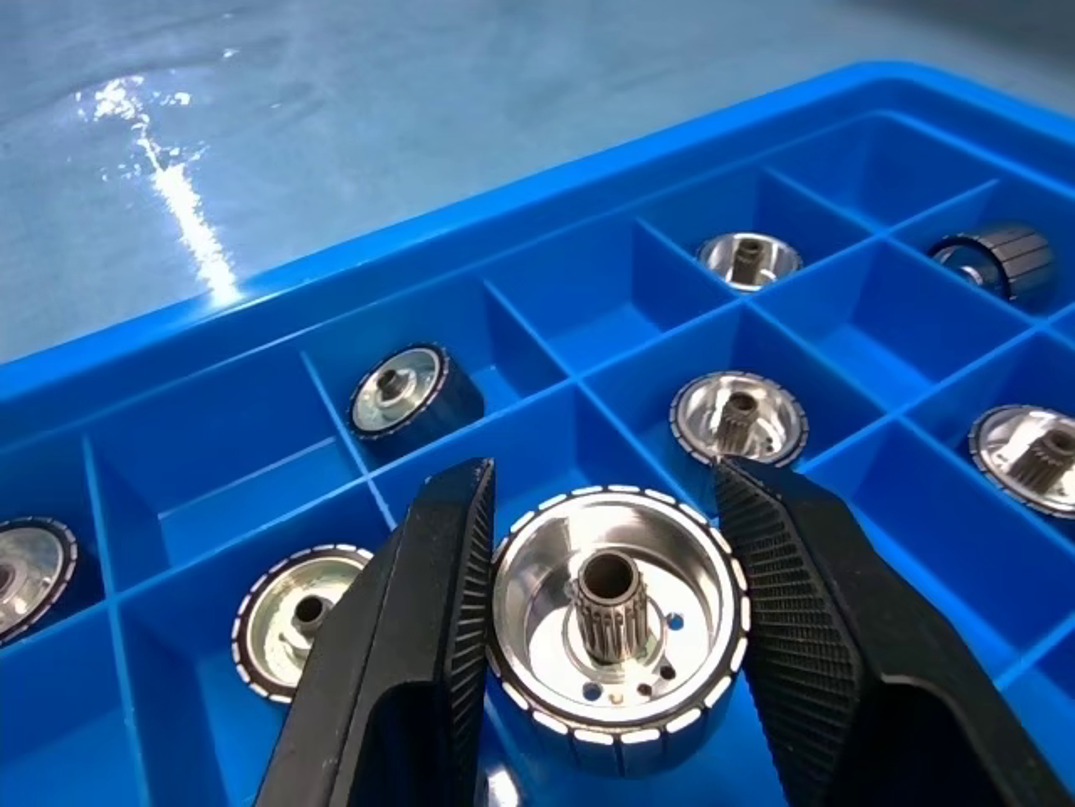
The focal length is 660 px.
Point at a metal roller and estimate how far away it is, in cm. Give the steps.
Location: (613, 624)
Endpoints: (611, 775), (627, 487)
Apparent span = sqrt((627 - 611)**2 + (775 - 487)**2) = 288 px
Real span ~ 3.6 cm
Depth = focal length * real span / apparent span = 660 * 3.6 / 288 = 8.2 cm
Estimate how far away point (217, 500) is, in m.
0.176
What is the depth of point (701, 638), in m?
0.084
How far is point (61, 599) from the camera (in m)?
0.142
